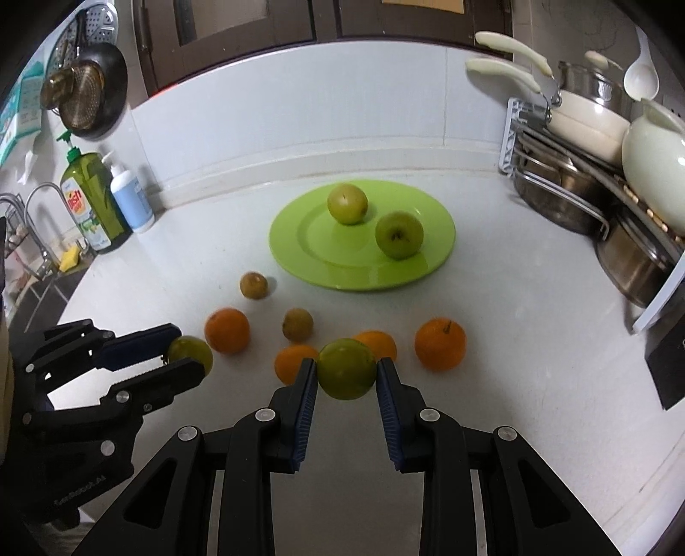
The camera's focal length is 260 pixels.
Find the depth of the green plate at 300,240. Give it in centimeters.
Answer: Approximately 30.7 centimeters
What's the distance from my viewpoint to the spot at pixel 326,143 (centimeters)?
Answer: Approximately 41.9 centimeters
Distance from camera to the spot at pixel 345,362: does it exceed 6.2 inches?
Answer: No
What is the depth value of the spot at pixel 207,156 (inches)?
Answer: Approximately 16.1 inches
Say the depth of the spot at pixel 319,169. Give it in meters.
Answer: Approximately 0.443 meters
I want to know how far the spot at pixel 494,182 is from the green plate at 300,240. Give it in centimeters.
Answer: Approximately 37.8 centimeters
